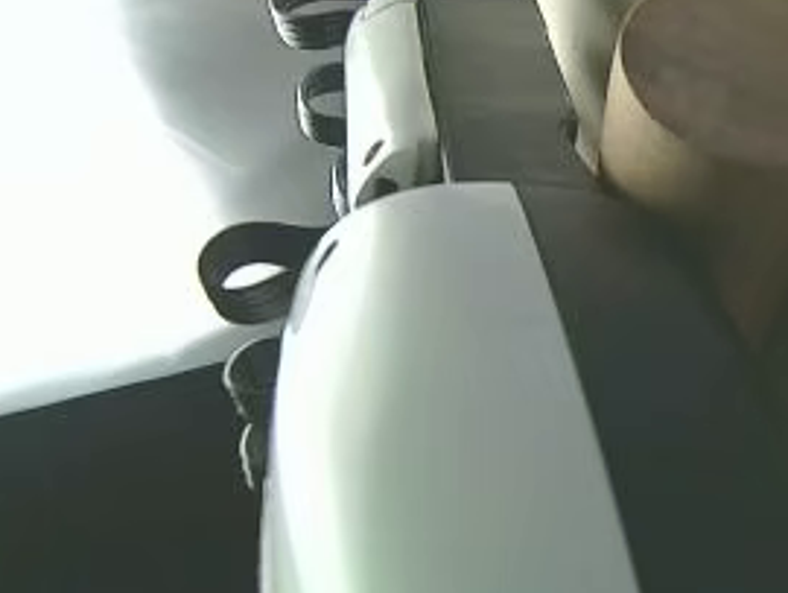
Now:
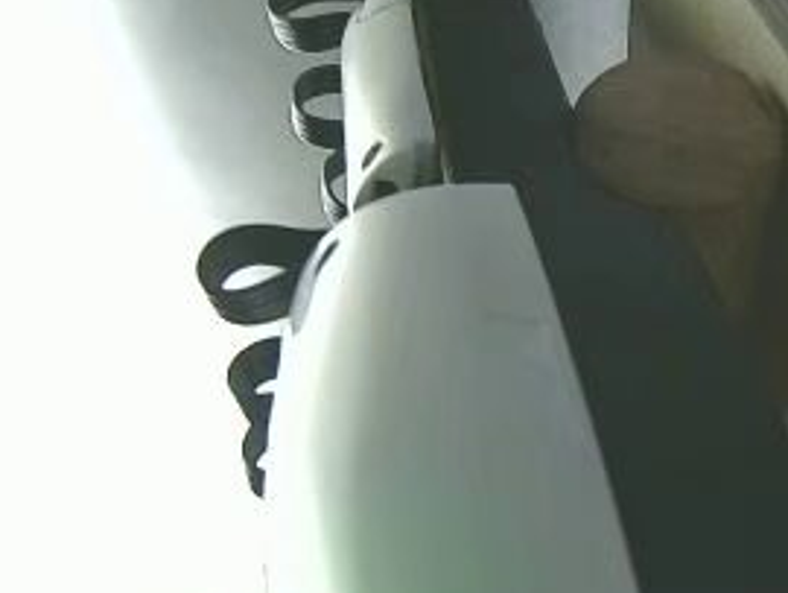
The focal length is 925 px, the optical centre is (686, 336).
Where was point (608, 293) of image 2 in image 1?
on the gripper
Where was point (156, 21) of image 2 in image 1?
out of view
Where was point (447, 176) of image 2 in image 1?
on the gripper
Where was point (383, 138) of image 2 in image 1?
on the gripper
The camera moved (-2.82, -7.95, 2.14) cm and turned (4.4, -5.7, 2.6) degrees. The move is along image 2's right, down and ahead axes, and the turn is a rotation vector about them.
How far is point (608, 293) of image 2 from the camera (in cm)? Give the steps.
Match in image 1: it moves with the camera, so can't triangulate
Depth ≈ 7.4 cm
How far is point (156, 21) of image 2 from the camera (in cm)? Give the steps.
Match in image 1: out of view, so can't triangulate
Depth ≈ 23.1 cm
